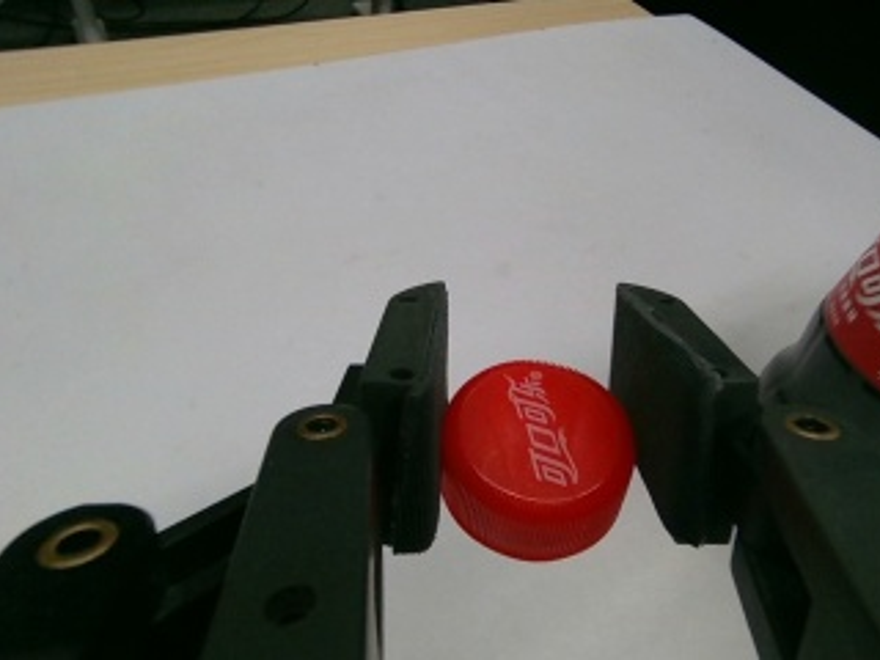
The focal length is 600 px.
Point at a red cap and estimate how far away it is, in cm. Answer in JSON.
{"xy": [537, 455], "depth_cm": 8.4}
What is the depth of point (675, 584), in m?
0.231
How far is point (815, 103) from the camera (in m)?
0.503
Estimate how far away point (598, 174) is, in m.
0.383
